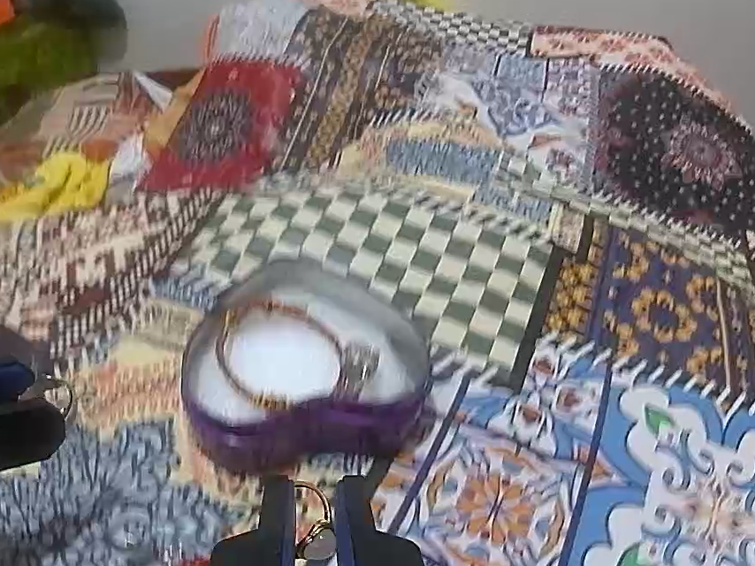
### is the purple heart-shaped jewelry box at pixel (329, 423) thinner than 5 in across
Yep.

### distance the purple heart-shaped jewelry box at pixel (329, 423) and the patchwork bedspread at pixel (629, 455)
5.3 in.

